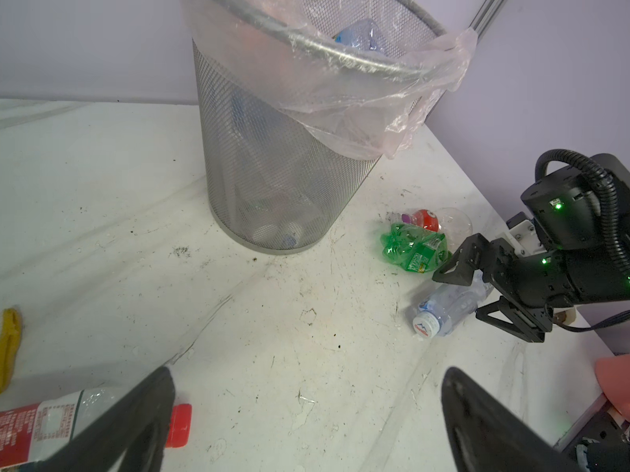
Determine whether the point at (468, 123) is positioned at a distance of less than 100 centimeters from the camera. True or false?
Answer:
True
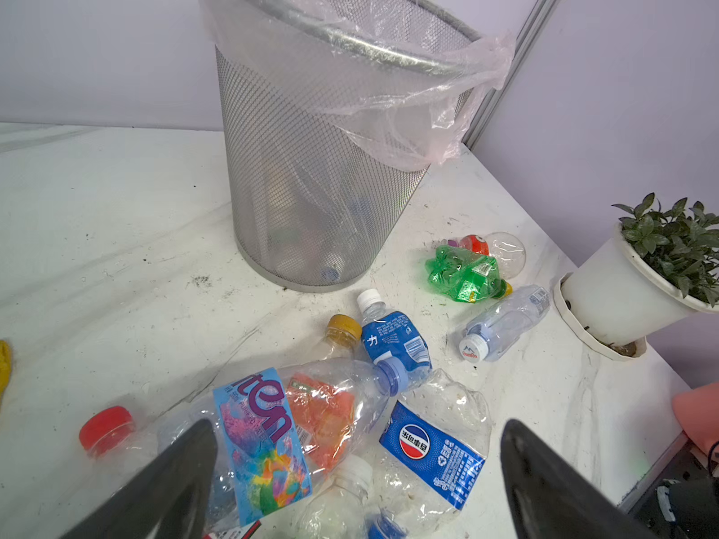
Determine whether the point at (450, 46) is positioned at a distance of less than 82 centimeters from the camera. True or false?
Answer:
True
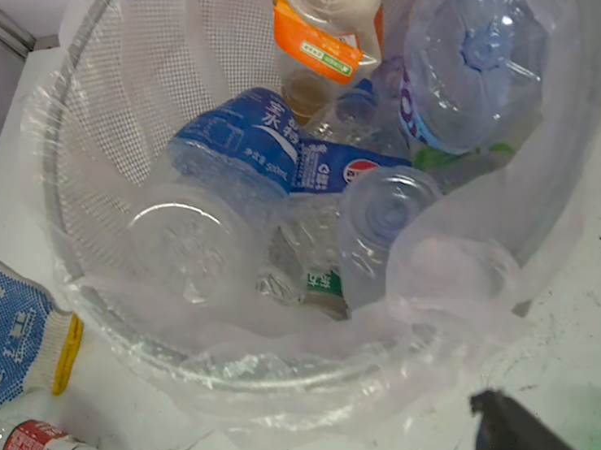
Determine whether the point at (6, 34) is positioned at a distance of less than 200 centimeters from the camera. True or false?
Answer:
True
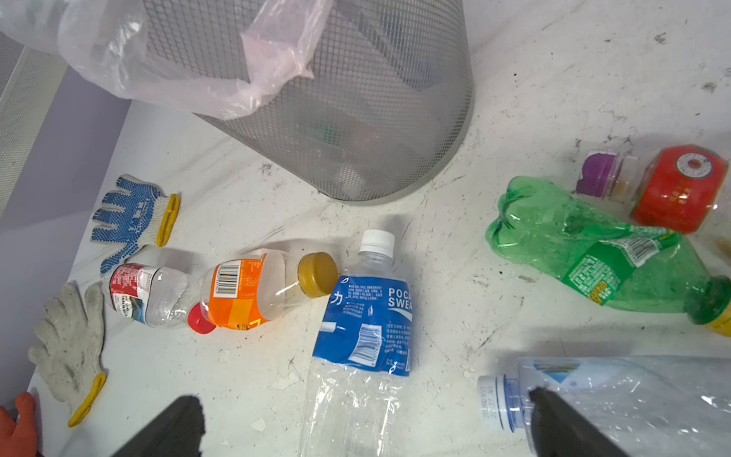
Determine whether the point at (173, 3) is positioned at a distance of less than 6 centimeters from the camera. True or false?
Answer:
False
